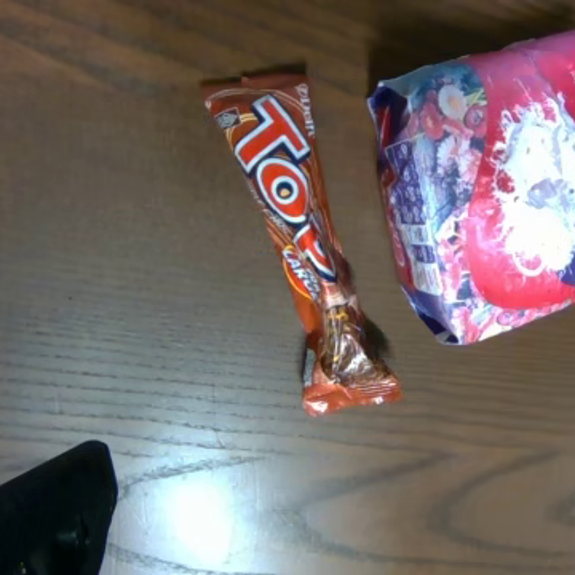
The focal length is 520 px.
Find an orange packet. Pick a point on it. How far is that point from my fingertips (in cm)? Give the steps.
Where the fingertips would meet: pixel (355, 472), depth ≈ 9.5 cm
Orange packet: pixel (257, 106), depth ≈ 23.4 cm
Ahead = object depth - fingertip depth = 23.4 - 9.5 = 13.9 cm
Right of the fingertips ≈ -4.6 cm
Down from the fingertips ≈ -11.6 cm
Distance = √(ahead² + right² + down²) = √(13.9² + (-4.6)² + (-11.6)²) = 18.7 cm
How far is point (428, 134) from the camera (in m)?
0.22
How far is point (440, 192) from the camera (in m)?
0.23
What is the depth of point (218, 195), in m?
0.26
